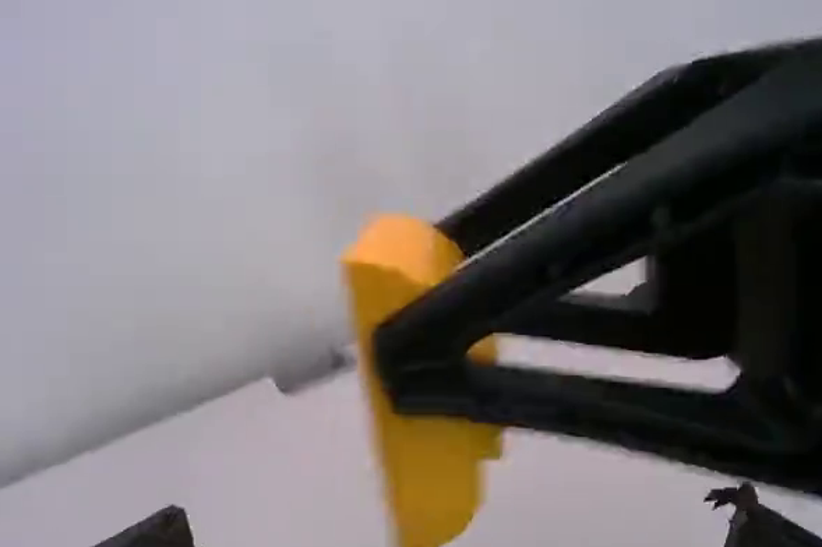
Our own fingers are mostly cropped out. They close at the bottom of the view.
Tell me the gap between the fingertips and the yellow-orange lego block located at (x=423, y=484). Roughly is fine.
around 1 centimetre
